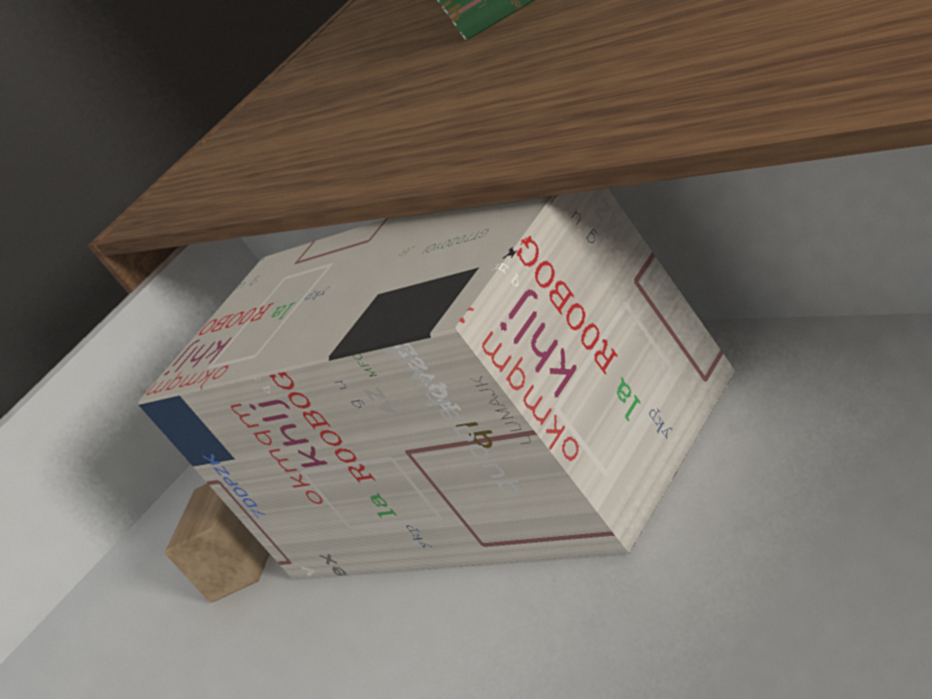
What is the distance between the camera and the box located at (448, 390)? Roughly is fine. ~39 cm
What's the distance from my viewpoint to pixel (787, 439)? Roughly is fine. ~39 cm
Ranking the block located at (215, 547) and pixel (331, 425) by distance from the camera, which comes out farther? the block located at (215, 547)
What depth would a depth sensor at the camera report for pixel (909, 149)? Roughly is fine. ~36 cm
Pick the nearer of pixel (617, 193) and pixel (83, 326). pixel (617, 193)
Is pixel (762, 533) more distant from the camera than 20 cm? yes
What's the depth of pixel (625, 191) in this frame? Roughly is fine. ~44 cm
